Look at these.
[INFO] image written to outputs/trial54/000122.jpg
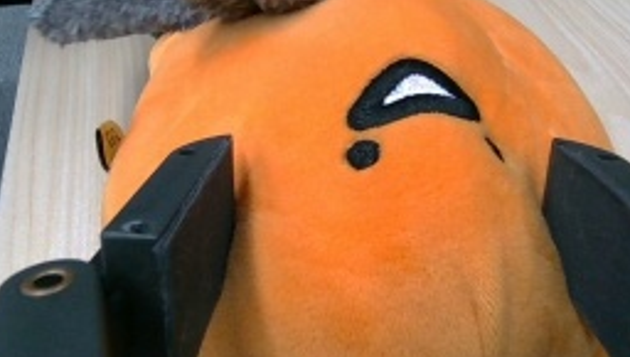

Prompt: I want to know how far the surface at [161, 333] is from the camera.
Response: roughly 6.7 centimeters

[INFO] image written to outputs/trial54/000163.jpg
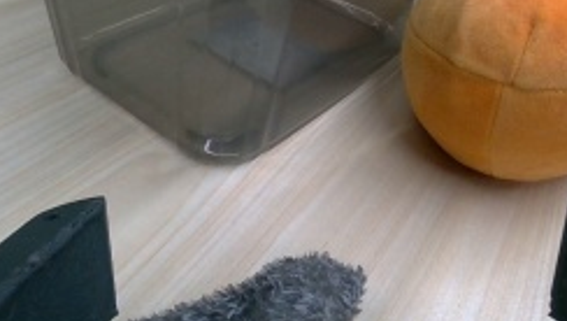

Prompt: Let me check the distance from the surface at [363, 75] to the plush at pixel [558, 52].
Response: roughly 12.2 centimeters

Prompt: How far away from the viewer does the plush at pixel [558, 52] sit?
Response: roughly 18.5 centimeters

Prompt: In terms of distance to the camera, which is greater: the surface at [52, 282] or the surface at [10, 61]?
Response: the surface at [10, 61]

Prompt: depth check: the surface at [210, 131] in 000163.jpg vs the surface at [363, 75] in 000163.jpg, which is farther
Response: the surface at [363, 75] in 000163.jpg

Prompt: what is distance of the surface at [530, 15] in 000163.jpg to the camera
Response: roughly 18.9 centimeters

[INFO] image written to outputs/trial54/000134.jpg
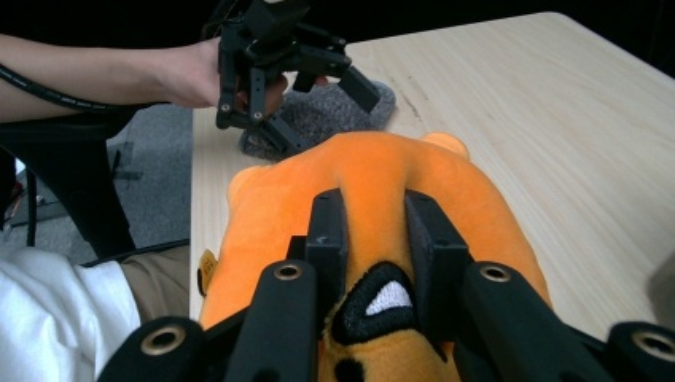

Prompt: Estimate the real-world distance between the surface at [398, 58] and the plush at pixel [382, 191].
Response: roughly 45.2 centimeters

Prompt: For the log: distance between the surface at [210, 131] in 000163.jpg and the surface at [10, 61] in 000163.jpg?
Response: roughly 12.4 centimeters

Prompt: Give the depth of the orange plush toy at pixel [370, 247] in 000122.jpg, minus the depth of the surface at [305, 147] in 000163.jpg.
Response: -16.5 centimeters

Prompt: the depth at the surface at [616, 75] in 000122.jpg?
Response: roughly 23.5 centimeters

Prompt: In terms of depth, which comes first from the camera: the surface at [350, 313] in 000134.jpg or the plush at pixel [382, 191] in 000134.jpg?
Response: the surface at [350, 313] in 000134.jpg

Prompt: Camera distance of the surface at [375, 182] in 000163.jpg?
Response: roughly 24.0 centimeters

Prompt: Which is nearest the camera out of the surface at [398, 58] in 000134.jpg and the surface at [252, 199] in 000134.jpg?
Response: the surface at [252, 199] in 000134.jpg

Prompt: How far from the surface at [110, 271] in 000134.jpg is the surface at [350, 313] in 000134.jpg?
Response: roughly 39.4 centimeters

